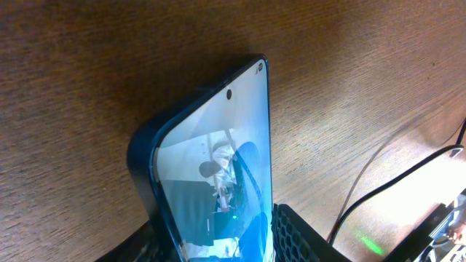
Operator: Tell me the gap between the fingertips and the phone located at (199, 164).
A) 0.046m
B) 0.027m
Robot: B
